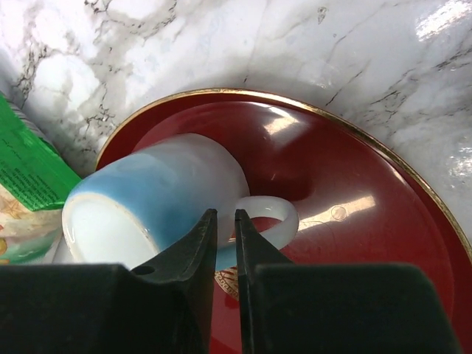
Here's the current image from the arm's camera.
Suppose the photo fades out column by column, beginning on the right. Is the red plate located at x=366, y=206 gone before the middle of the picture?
yes
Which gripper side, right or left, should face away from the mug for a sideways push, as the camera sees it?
right
